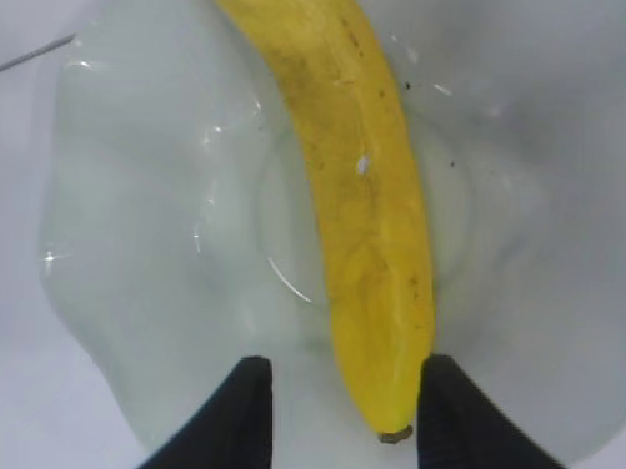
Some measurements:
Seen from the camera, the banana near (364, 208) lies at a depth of 21.0 cm.
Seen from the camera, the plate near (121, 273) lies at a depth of 25.5 cm.
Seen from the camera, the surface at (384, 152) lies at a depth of 21.3 cm.
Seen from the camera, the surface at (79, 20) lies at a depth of 26.9 cm.
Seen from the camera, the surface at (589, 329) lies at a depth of 24.0 cm.
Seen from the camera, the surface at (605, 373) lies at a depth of 23.9 cm.
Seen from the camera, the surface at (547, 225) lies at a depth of 24.1 cm.
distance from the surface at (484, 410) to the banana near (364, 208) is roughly 12.2 cm
